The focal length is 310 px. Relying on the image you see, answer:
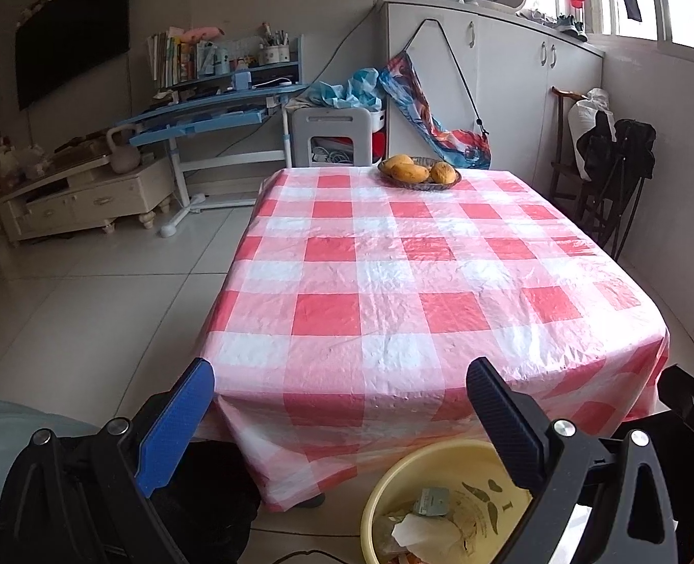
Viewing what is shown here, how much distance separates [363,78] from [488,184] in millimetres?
871

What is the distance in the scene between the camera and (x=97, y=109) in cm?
122.2

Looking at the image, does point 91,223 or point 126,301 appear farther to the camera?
point 91,223

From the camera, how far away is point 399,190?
507 millimetres

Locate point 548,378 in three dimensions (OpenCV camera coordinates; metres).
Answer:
(0.166, 0.079, 0.211)

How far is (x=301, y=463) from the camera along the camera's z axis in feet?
0.969

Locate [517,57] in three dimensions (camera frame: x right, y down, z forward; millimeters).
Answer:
(797, -1023, 1016)

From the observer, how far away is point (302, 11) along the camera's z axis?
107.3cm

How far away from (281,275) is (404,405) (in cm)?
18.5

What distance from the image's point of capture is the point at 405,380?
0.219m

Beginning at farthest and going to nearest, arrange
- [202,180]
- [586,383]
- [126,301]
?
[202,180], [126,301], [586,383]

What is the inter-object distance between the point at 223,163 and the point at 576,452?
158.3 centimetres

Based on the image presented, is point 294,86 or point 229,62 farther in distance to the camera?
point 229,62

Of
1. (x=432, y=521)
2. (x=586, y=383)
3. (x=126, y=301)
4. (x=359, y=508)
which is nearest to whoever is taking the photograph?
(x=586, y=383)

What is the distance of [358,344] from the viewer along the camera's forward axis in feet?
0.814

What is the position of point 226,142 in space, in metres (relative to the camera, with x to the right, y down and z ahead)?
(-0.619, -0.722, 1.432)

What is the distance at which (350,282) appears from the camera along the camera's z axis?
31.4 cm

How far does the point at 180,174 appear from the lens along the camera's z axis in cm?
137.1

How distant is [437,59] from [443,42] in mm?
93

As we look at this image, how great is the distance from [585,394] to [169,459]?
0.345m

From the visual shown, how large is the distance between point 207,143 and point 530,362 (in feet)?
5.531

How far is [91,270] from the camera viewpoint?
1113 millimetres

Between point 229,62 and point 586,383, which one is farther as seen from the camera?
point 229,62
